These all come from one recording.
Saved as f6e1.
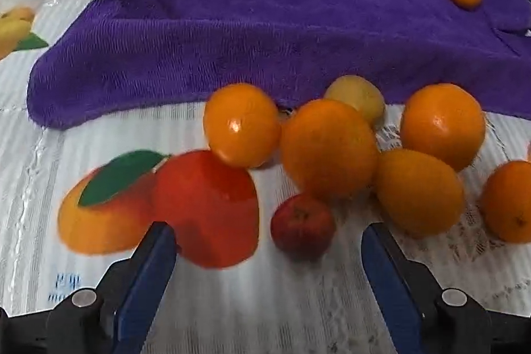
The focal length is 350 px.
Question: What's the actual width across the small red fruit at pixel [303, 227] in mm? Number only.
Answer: 23

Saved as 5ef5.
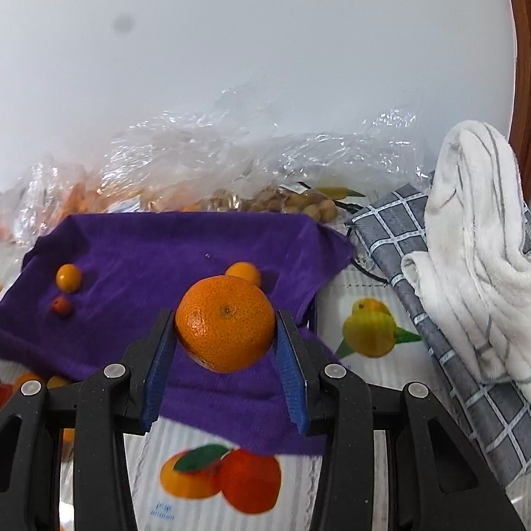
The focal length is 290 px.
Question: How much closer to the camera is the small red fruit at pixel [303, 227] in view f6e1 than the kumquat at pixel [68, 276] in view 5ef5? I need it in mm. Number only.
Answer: 168

